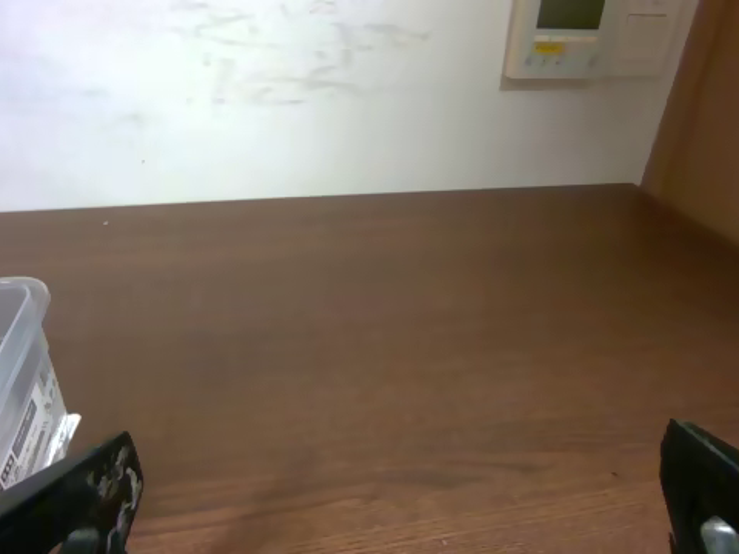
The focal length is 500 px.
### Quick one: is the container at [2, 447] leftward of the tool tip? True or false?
True.

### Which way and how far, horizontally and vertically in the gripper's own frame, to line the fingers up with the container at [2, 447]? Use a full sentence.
In gripper coordinates, pointing the fingers straight at the container at [2, 447] calls for a shift of 15.6 cm to the left and 7.8 cm down.

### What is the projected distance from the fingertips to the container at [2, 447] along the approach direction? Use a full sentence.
Ignoring sideways offset, the container at [2, 447] is ahead of the fingertips along the gripper's axis by 8.3 cm.

